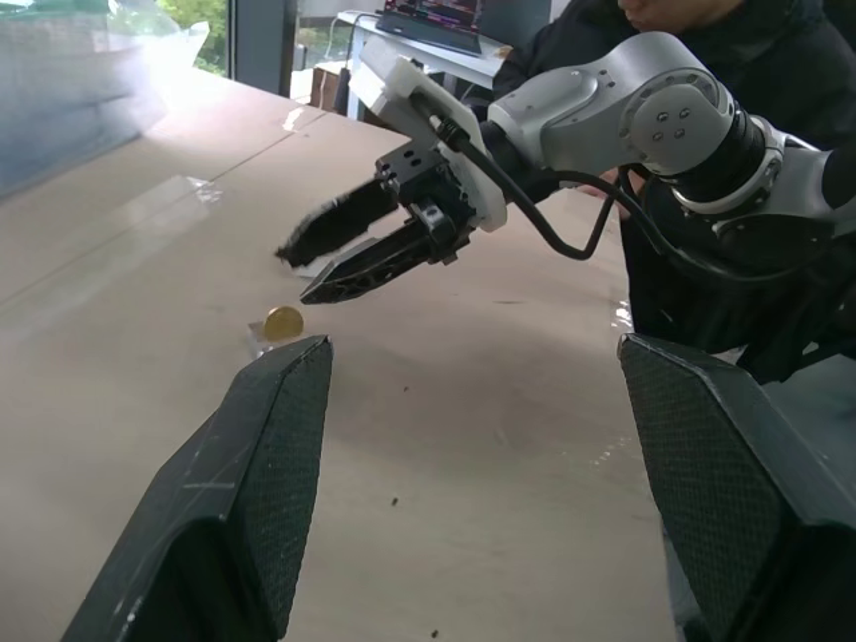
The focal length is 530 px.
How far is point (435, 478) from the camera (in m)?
0.269
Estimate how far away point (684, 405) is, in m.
0.078
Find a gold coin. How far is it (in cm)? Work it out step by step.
Position in the image: (284, 324)
Endpoints: (264, 324), (302, 324)
Span in the image = 302 - 264 = 38 px
Actual span ≈ 2.1 cm
Depth = focal length * actual span / span in the image = 530 * 2.1 / 38 = 29.3 cm
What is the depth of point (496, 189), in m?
0.262
